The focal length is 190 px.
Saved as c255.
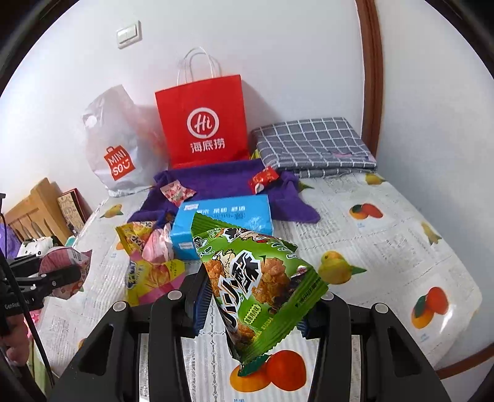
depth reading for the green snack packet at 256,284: 7.3 cm.
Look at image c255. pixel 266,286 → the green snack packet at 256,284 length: 0.5 cm.
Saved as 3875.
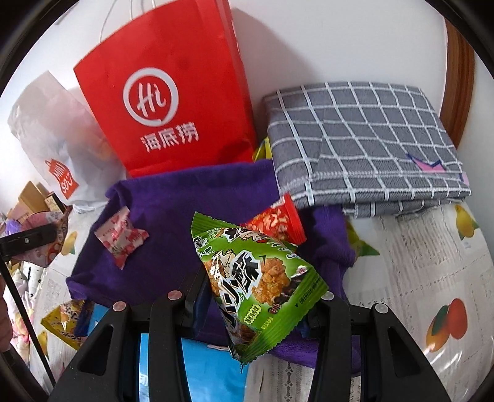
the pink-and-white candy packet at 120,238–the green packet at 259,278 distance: 22.9 cm.
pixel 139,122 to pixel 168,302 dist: 24.7 cm.
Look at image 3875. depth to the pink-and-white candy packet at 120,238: 21.5 cm.
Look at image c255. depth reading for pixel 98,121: 33.4 cm.
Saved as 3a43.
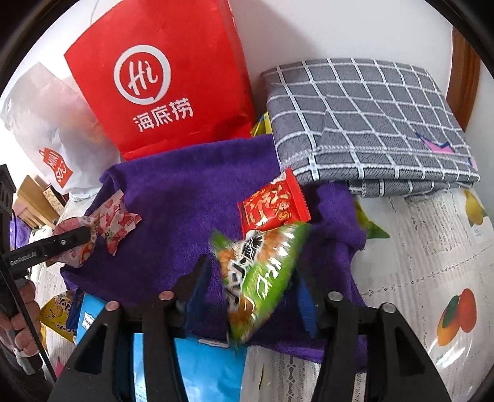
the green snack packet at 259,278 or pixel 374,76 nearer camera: The green snack packet at 259,278.
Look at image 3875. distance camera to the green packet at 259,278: 7.4 cm.
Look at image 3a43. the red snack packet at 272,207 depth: 15.3 cm.
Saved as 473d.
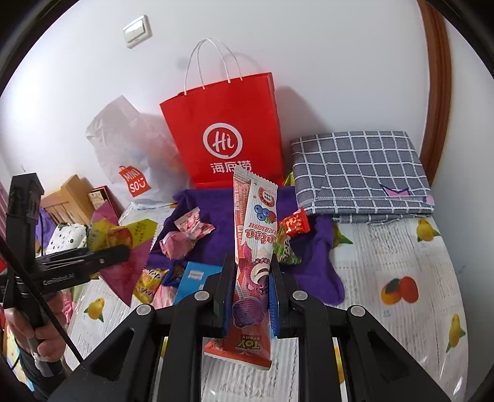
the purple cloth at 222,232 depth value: 39.8 cm.
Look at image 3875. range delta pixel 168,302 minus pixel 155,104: -12.3 cm.
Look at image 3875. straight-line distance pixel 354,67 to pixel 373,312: 36.4 cm.
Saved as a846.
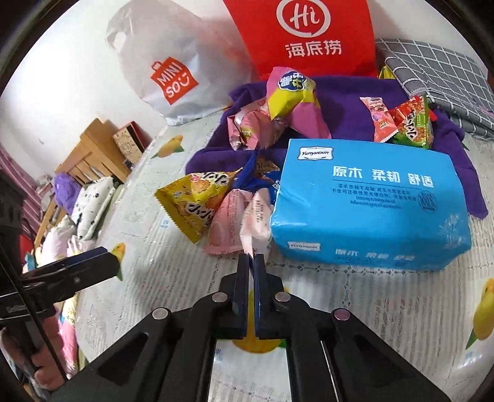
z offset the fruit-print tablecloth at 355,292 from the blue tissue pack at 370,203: 2.5 cm.
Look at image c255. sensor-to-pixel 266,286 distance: 7.1 cm.
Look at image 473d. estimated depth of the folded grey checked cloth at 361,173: 37.3 cm.
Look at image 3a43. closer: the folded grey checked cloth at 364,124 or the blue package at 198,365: The blue package.
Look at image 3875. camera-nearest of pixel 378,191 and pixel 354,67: Pixel 378,191.
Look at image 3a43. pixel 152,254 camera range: 18.8 cm.
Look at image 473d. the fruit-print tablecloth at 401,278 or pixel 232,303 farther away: The fruit-print tablecloth at 401,278.
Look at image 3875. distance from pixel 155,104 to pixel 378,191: 27.8 cm.
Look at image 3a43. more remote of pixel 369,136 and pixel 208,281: Pixel 369,136.
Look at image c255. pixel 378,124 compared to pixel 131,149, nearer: Pixel 131,149.
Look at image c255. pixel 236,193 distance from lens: 43.8 cm.
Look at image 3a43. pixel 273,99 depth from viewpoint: 21.2 cm.
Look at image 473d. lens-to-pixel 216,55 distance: 32.3 cm.
